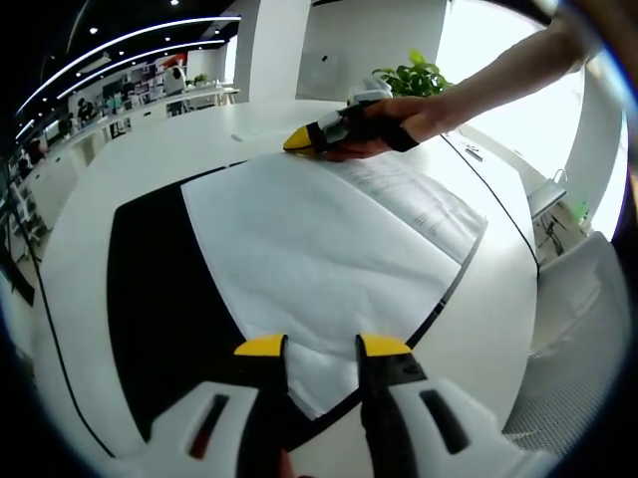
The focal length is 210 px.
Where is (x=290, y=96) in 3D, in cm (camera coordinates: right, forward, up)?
(-45.0, 249.5, 206.3)

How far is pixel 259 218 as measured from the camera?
0.202 m

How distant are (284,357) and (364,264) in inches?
3.98

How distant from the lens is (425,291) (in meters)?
0.158

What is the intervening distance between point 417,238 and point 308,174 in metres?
0.157

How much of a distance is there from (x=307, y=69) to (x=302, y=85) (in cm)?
31.3

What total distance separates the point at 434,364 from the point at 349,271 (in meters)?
0.102

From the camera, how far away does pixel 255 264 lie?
16.2 centimetres

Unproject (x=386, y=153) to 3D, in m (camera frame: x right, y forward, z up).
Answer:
(0.141, 0.420, 0.188)

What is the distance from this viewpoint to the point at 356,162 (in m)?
0.317

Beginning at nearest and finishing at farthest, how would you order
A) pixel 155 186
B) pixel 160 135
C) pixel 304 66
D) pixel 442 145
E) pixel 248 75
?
1. pixel 155 186
2. pixel 160 135
3. pixel 442 145
4. pixel 248 75
5. pixel 304 66

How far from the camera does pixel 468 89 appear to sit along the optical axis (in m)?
0.173

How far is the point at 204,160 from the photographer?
0.969 ft

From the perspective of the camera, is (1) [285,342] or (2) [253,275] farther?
(2) [253,275]

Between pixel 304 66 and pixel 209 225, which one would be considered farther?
pixel 304 66

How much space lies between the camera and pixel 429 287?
160 millimetres

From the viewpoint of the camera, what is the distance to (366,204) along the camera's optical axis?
0.232m

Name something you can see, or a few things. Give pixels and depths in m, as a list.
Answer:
- sheet [319,248]: 0.180 m
